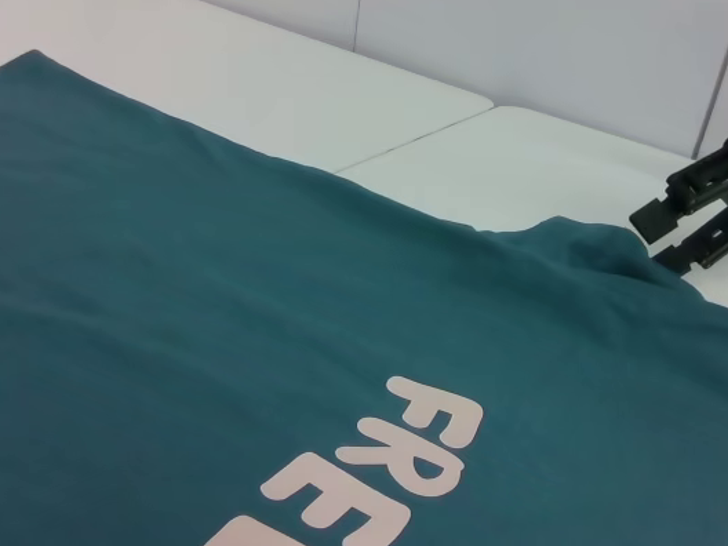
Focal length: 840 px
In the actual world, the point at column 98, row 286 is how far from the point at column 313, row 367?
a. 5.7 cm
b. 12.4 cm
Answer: b. 12.4 cm
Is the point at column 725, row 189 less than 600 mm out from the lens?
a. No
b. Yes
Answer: b. Yes
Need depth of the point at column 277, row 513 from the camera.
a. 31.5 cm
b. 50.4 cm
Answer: a. 31.5 cm
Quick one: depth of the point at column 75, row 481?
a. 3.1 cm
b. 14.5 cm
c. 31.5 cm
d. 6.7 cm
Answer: c. 31.5 cm
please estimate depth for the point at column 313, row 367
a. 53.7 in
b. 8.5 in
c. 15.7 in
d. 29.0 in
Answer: c. 15.7 in
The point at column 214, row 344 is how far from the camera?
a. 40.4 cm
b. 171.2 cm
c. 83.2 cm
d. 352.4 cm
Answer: a. 40.4 cm
